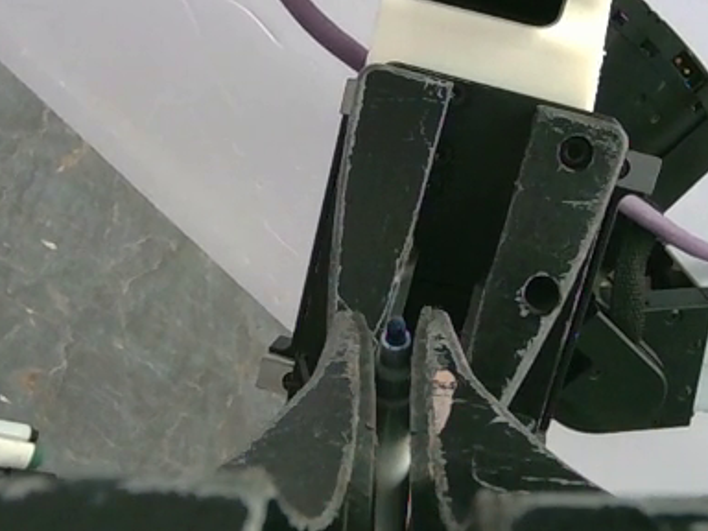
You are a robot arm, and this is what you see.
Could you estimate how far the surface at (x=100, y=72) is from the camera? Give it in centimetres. 68.5
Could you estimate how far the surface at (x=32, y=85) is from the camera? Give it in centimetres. 68.8
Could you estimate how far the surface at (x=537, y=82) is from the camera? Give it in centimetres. 19.0
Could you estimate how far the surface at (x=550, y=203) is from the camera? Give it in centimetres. 17.3
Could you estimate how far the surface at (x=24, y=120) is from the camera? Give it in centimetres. 61.8
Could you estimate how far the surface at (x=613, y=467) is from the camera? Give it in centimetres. 71.7
